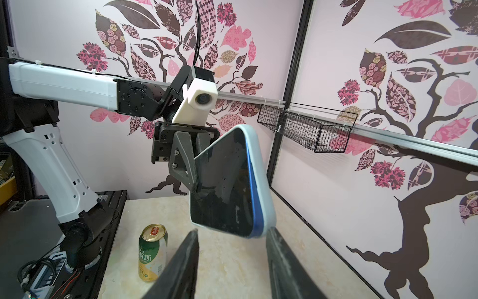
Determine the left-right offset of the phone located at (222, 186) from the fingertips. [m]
0.007 metres left.

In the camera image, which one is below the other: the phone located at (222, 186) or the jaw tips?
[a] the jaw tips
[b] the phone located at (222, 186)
[a]

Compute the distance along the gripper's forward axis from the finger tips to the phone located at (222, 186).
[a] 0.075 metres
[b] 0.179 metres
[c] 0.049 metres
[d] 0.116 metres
[c]

